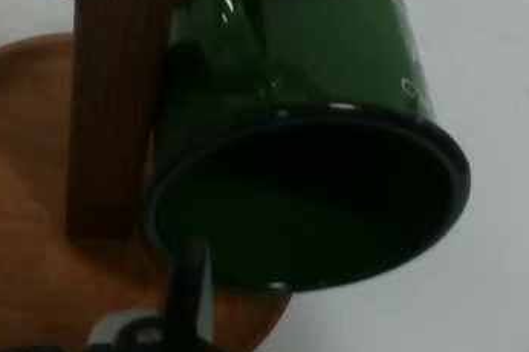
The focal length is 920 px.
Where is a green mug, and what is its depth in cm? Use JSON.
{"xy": [306, 158], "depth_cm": 30.0}
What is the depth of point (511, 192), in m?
0.380
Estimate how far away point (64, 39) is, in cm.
34.8
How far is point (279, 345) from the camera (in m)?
0.329
